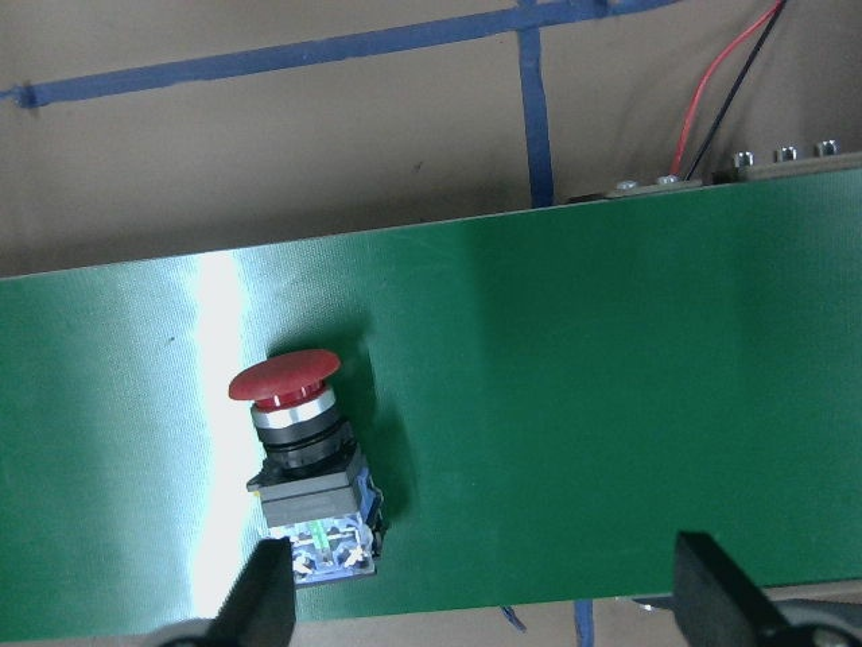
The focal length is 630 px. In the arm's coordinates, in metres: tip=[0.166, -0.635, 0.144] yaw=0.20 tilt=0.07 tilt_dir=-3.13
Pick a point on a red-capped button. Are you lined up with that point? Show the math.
Red-capped button: at (286, 380)
Where the gripper would land: (479, 456)
Error right in the image ≈ -0.065 m
Error up in the image ≈ 0.034 m
Image right, in the arm's axes = (cos(yaw), sin(yaw)) = (cos(0.20), sin(0.20)) = (0.980, 0.199)
Image up, in the arm's axes = (-sin(yaw), cos(yaw)) = (-0.199, 0.980)
Move = error right × image right + error up × image up = -0.065 × (0.980, 0.199) + 0.034 × (-0.199, 0.980) = (-0.070, 0.020) m
New position = tip + move = (0.166, -0.635) + (-0.070, 0.020) = (0.096, -0.615) m
Distance to move = √((-0.070)² + 0.020²) = 0.073 m
Lined up (within 0.02 m)? 0.073 ≥ 0.02, so no
